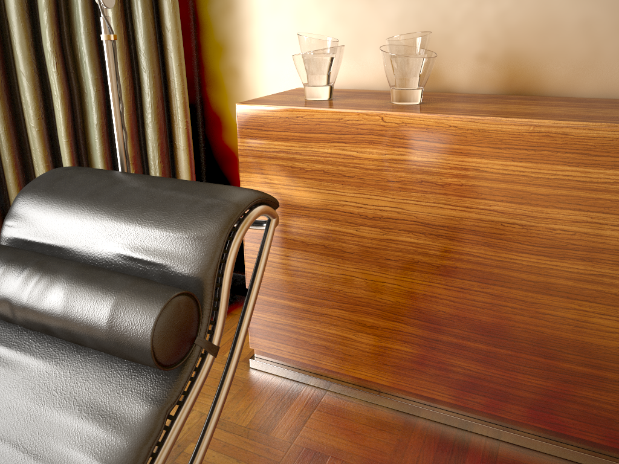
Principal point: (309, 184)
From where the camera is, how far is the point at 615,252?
1.21 m

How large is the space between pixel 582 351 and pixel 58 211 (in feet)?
4.11

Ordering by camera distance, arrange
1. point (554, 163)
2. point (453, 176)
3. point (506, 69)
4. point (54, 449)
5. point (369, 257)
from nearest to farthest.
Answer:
point (54, 449) < point (554, 163) < point (453, 176) < point (369, 257) < point (506, 69)

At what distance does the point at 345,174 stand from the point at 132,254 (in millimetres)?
640

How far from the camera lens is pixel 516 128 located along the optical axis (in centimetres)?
123

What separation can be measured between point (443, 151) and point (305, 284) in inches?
23.1

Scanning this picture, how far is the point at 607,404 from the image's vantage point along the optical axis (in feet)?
4.30

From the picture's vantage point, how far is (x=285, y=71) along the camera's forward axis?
6.34 feet

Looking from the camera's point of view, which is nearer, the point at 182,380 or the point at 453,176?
the point at 182,380

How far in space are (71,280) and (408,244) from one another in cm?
84

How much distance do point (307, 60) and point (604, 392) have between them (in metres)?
1.14

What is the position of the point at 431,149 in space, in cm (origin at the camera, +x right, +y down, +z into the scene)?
(30, -9, 133)

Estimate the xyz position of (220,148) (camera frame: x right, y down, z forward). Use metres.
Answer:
(-0.36, -0.14, 2.15)

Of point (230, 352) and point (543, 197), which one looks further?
point (543, 197)

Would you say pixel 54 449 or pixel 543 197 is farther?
pixel 543 197

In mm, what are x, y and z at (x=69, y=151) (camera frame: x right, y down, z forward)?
(-818, -109, 1817)

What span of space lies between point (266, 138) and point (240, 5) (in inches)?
26.5

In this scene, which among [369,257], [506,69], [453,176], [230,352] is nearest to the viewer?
[230,352]

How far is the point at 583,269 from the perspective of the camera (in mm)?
1250

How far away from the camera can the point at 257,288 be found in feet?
3.52

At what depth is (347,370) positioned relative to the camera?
1.62 meters

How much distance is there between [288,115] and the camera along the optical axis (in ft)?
4.84

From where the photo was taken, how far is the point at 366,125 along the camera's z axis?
1.39 m
